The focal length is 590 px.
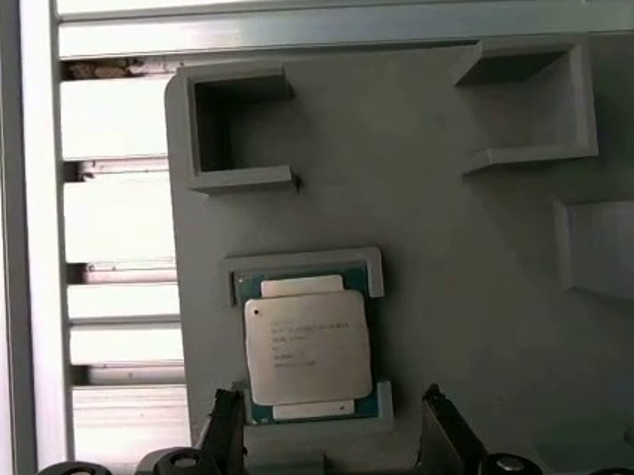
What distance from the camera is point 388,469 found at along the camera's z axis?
22.2cm

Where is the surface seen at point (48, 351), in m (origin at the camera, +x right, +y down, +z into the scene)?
(-0.106, 0.045, 0.229)

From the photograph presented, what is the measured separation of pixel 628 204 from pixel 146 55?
0.177 meters

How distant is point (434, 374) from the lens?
0.220 m

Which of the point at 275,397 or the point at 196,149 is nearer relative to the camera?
the point at 196,149

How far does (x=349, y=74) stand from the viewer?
21.6 centimetres

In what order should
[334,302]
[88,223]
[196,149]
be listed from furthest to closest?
[88,223]
[334,302]
[196,149]

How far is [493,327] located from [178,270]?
11.8 cm

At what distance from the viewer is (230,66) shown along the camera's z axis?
7.05 inches

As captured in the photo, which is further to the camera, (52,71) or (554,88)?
(52,71)

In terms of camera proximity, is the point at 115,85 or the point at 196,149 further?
the point at 115,85

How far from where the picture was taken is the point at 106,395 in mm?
229

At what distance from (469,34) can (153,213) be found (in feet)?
0.456

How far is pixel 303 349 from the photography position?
0.205 m

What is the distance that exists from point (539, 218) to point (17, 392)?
212mm

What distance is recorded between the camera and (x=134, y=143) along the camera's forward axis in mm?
225

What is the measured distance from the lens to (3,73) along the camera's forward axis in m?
0.224

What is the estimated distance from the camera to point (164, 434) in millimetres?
229

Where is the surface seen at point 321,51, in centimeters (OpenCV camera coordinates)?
(0.2, -7.2, 22.4)

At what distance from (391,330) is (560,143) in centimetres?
8.7

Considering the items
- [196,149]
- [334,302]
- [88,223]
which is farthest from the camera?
[88,223]

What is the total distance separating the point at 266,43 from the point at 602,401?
183mm

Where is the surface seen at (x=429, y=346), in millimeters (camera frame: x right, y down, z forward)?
(41, 40, 220)
